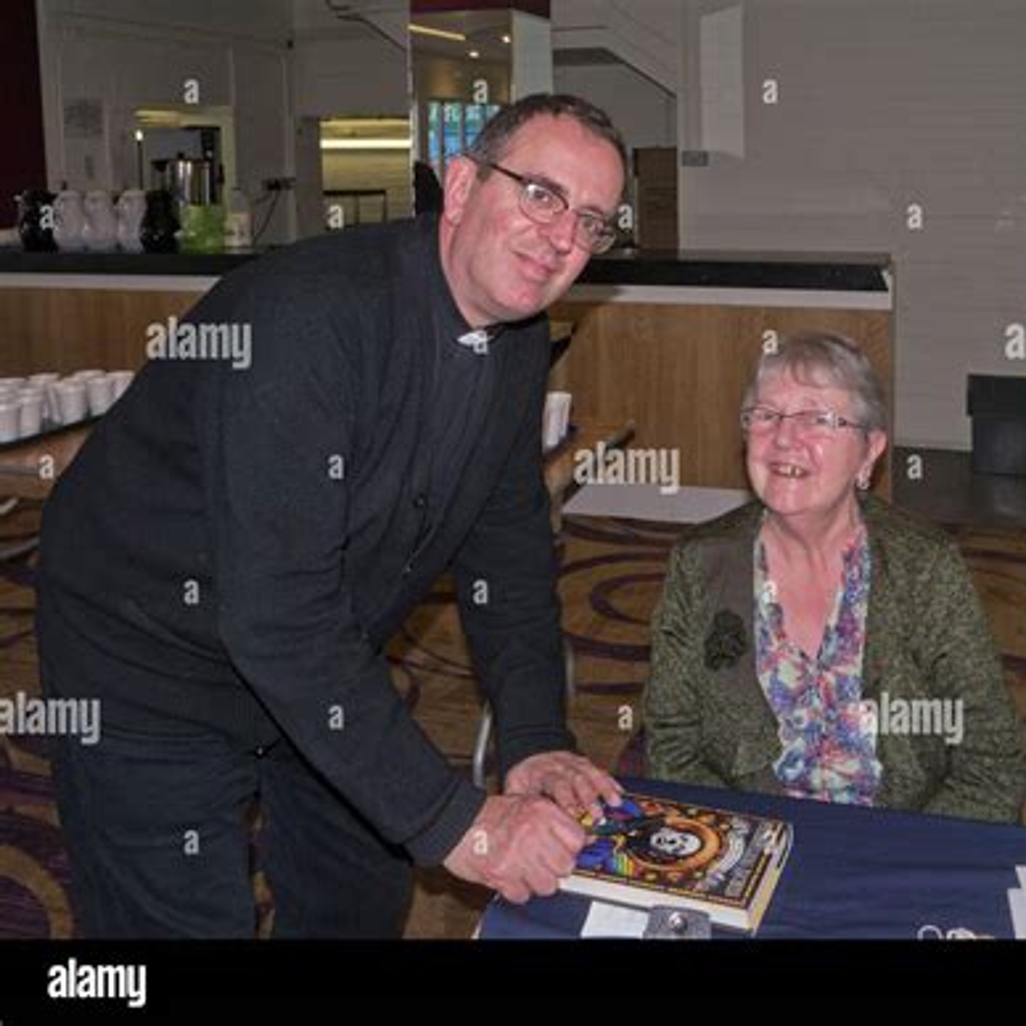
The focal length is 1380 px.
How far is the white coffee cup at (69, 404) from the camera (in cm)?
350.4
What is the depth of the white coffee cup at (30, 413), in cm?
335.7
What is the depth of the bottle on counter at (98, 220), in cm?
642.6
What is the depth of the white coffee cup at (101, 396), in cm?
358.3
